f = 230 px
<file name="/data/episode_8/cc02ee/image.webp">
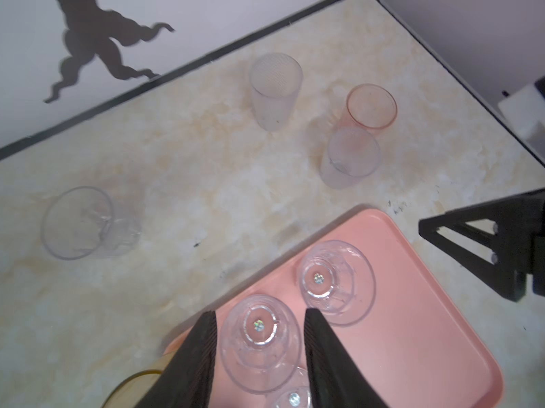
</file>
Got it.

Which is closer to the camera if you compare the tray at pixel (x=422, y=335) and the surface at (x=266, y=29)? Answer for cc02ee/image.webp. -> The tray at pixel (x=422, y=335)
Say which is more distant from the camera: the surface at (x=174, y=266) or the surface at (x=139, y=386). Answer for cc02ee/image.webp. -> The surface at (x=174, y=266)
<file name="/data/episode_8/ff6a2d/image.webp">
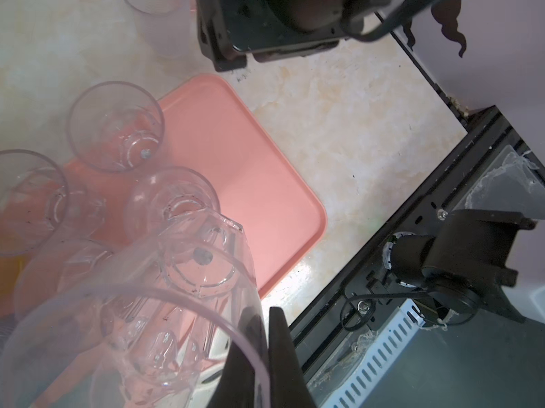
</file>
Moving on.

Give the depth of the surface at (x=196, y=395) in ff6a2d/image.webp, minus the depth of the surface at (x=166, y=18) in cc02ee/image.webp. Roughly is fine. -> -7 inches
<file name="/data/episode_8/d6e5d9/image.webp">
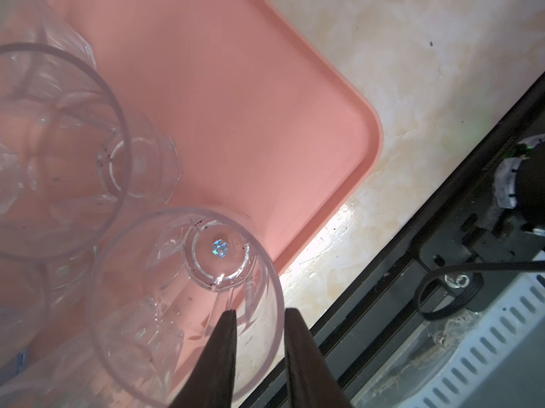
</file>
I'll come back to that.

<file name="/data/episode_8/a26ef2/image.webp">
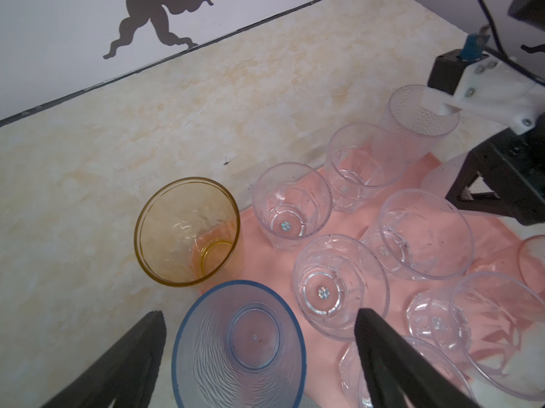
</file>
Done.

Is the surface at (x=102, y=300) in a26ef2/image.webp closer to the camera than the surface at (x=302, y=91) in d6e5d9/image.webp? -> No
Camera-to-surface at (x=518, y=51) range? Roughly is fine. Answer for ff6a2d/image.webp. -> Roughly 14 inches
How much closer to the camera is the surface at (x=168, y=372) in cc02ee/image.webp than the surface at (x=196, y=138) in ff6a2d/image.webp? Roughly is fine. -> 9 inches
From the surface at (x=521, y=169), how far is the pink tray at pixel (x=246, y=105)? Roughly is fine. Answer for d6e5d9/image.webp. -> Roughly 8 inches
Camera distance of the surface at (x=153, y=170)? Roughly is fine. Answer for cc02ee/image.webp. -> Roughly 15 inches
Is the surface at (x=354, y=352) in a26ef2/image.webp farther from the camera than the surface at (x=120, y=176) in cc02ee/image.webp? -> No
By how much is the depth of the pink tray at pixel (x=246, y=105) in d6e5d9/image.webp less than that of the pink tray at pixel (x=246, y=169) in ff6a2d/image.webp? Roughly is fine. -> 5 inches
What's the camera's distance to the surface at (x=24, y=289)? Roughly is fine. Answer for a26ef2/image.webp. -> Roughly 11 inches
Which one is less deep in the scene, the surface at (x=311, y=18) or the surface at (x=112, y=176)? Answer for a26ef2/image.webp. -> The surface at (x=112, y=176)
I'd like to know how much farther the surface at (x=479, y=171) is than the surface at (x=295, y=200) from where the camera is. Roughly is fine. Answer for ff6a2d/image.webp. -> Roughly 3 inches
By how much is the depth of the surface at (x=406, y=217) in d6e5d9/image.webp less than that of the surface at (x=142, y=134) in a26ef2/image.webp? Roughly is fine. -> 8 inches
